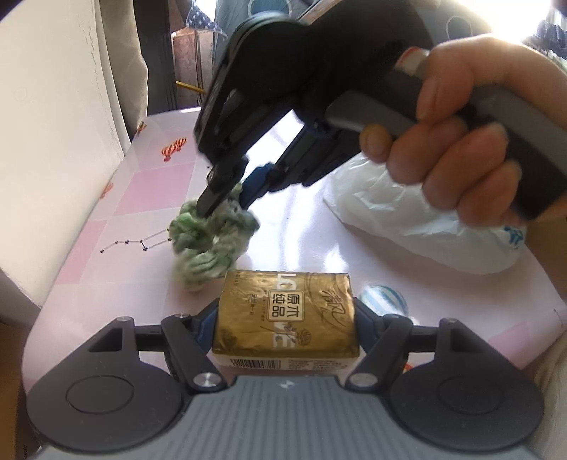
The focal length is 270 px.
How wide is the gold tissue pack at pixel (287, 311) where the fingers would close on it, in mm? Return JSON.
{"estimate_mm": 64}

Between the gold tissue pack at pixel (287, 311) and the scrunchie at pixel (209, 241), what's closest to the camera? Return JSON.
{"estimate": "gold tissue pack"}

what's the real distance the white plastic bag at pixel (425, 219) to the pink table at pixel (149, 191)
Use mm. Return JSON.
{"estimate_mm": 320}

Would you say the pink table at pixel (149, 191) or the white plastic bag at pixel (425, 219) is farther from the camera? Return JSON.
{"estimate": "pink table"}

